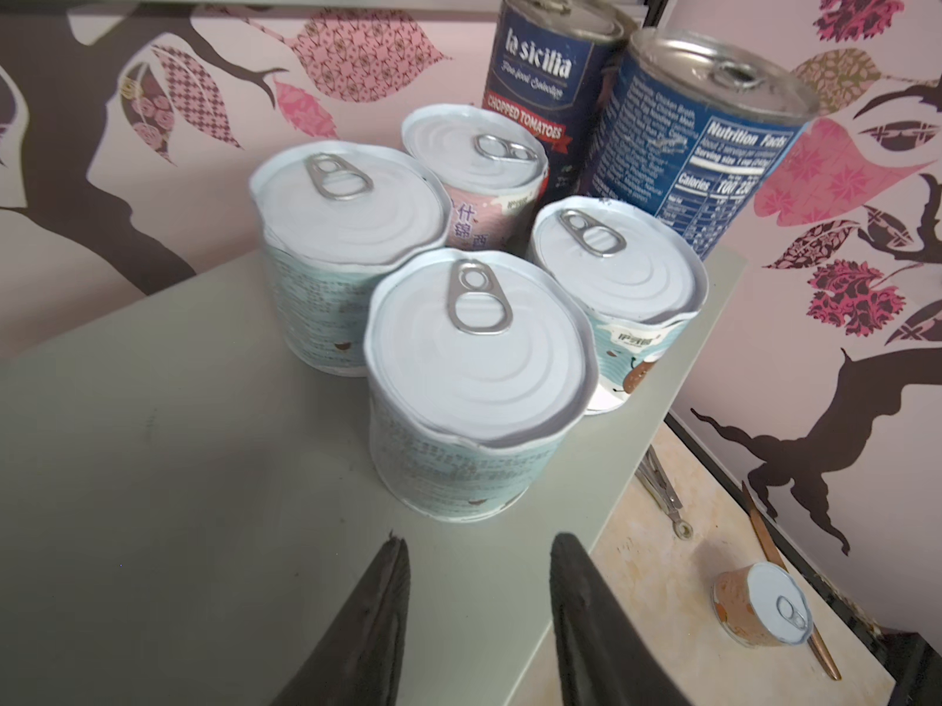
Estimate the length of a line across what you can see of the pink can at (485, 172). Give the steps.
Physical span: about 7.8 cm
Edge pixels: (455, 104), (513, 236)
Apparent span = sqrt((513 - 455)^2 + (236 - 104)^2) = 144 px
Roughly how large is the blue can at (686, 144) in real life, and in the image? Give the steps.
Physical span: about 9.5 cm
Edge pixels: (650, 213), (738, 49)
Apparent span = sqrt((738 - 650)^2 + (213 - 49)^2) = 186 px
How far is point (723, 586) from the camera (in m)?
0.483
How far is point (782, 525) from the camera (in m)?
0.613
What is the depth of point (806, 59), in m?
0.427
